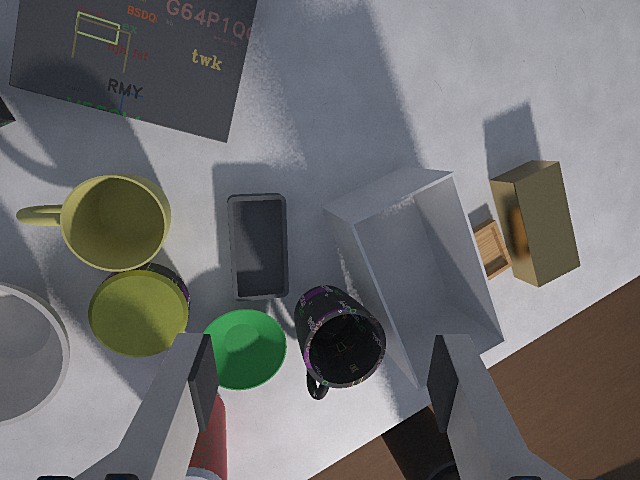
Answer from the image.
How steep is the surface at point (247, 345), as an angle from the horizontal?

0°

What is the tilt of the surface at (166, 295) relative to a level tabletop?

0°

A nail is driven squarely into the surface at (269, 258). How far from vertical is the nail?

0°

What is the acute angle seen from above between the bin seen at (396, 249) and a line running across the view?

66°

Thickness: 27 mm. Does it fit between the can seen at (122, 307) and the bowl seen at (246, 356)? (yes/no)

no

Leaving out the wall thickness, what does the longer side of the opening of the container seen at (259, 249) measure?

95 mm

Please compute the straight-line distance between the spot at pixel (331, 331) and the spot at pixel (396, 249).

116 mm

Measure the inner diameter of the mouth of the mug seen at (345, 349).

69 mm

